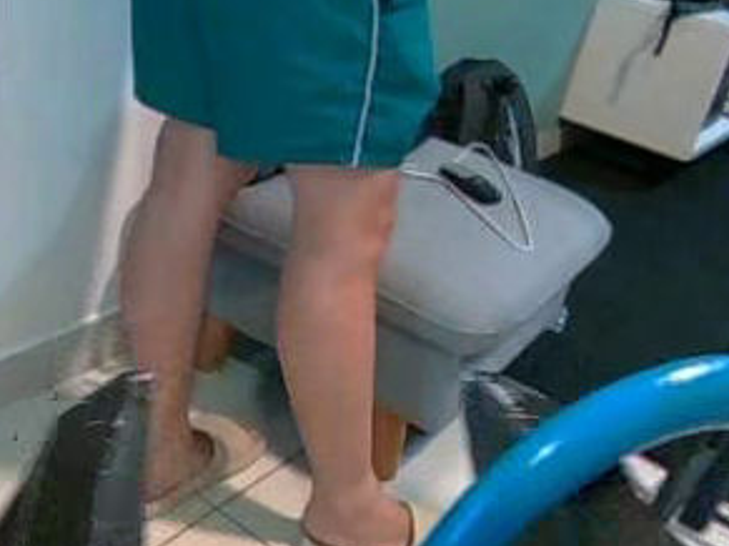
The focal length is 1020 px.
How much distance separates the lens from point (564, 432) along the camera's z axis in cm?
8.7

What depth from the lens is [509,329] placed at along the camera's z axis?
4.120ft

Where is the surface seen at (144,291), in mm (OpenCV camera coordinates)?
(-244, 20, 1103)

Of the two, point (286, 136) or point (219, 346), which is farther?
point (219, 346)

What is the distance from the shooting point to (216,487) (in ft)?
4.206

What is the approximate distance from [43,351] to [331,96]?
0.616 meters

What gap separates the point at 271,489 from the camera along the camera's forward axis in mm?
1302

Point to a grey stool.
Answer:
[467, 256]

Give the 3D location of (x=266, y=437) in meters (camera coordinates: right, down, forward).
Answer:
(-0.136, 0.224, 1.392)

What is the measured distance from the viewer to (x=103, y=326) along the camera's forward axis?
140.3 centimetres

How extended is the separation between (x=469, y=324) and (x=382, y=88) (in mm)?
345

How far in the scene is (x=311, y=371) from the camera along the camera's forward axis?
42.19 inches

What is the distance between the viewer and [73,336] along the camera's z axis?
1.360 m

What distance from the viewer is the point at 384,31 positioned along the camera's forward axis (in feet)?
3.092

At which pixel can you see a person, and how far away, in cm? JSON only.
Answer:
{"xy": [281, 31], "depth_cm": 91.2}

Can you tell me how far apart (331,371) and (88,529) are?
99.7 cm

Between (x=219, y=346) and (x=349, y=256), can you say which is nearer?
(x=349, y=256)

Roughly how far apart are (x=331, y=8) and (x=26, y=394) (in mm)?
717
